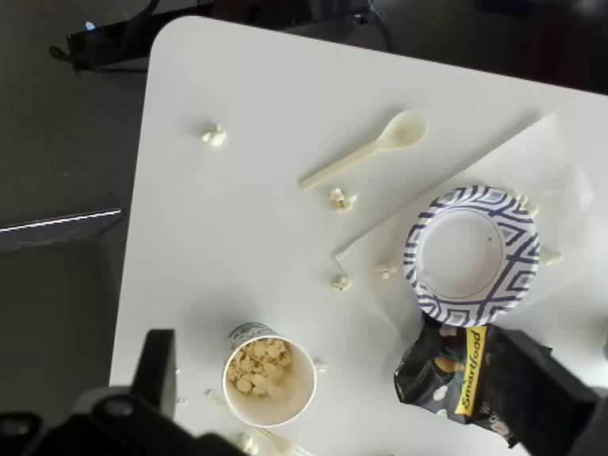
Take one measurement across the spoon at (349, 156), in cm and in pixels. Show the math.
True span ≈ 14.6 cm
Opposite edges: (299, 182), (421, 120)
Span in pixels = √((421 − 299)² + (182 − 120)²) = 137 px
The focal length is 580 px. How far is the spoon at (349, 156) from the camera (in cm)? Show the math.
Distance from the camera = focal length × true span ÷ span in pixels = 580 × 14.6 ÷ 137 = 61.8 cm
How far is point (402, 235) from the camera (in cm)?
64.0
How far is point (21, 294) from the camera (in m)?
0.93
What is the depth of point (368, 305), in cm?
65.0
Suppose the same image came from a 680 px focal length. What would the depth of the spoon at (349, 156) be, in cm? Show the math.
Distance from the camera = focal length × true span ÷ span in pixels = 680 × 14.6 ÷ 137 = 72.5 cm
